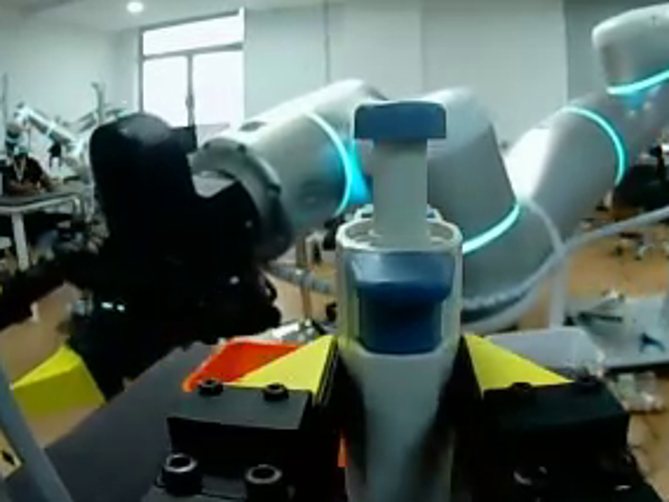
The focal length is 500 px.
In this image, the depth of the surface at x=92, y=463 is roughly fifty-two centimetres.
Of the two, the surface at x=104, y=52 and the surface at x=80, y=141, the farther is the surface at x=104, y=52.
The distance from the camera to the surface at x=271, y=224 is thirty-two centimetres.
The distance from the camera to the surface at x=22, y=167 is two hundred sixty-nine centimetres.
